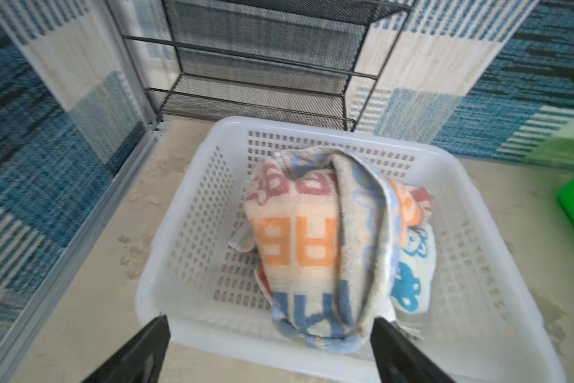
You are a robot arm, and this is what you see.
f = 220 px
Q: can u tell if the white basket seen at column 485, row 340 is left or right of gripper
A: I'd say right.
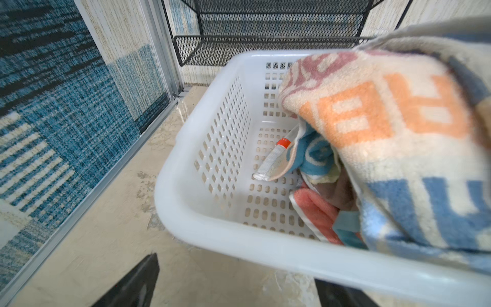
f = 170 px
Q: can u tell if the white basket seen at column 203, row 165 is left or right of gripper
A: I'd say left.
